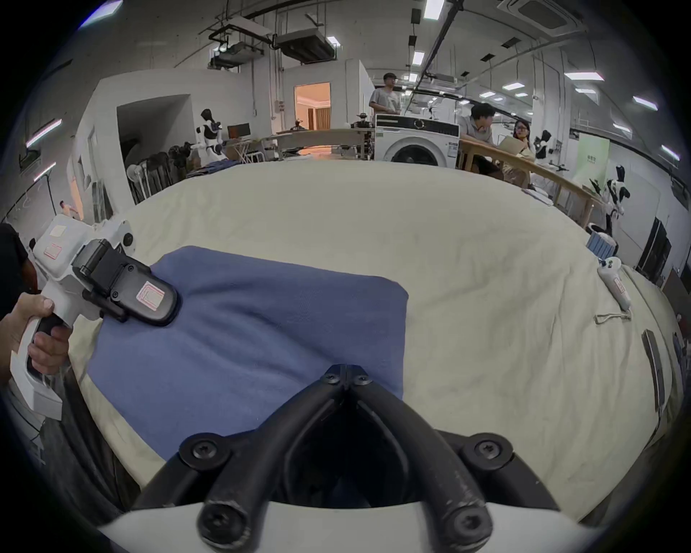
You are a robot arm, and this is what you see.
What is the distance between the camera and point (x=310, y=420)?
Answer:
The camera is 0.065 m from point (x=310, y=420).
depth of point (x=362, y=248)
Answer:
Depth: 0.226 m.
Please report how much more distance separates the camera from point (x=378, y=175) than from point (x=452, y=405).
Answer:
0.451 m farther.
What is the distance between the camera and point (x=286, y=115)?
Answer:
Depth: 4.849 m.
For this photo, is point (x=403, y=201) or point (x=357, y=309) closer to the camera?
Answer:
Point (x=357, y=309) sits closer.
